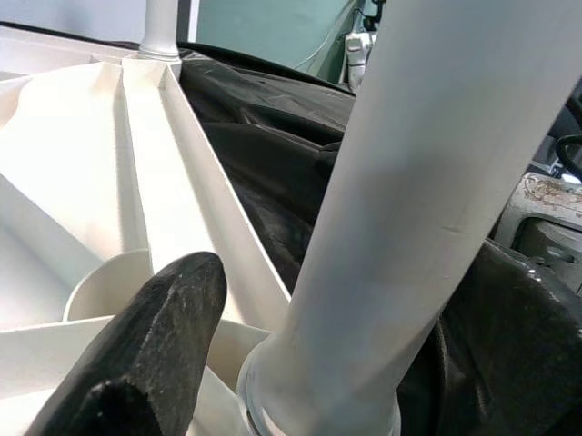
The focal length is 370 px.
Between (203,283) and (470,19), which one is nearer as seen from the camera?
(470,19)

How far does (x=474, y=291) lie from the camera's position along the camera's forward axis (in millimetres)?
79

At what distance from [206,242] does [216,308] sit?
4.86 inches

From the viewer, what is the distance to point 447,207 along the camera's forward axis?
0.066m

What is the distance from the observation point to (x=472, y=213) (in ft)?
0.222

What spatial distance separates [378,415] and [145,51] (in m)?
0.552

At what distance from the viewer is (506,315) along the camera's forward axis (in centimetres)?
7.2

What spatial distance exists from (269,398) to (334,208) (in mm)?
51

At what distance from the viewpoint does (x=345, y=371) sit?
0.079 m

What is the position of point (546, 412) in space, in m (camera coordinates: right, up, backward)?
(0.042, -0.033, -0.062)

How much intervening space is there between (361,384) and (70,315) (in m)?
0.106

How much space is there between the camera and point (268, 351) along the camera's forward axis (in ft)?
0.304

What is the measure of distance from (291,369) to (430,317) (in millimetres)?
34

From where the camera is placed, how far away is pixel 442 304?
7.8 cm

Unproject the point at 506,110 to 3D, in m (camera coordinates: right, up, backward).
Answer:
(0.036, 0.018, -0.062)

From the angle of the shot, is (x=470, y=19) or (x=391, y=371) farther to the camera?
(x=391, y=371)

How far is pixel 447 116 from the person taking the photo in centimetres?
6.4

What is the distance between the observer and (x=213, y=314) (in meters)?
0.086

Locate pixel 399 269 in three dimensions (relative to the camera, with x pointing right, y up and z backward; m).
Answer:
(0.020, -0.010, -0.070)
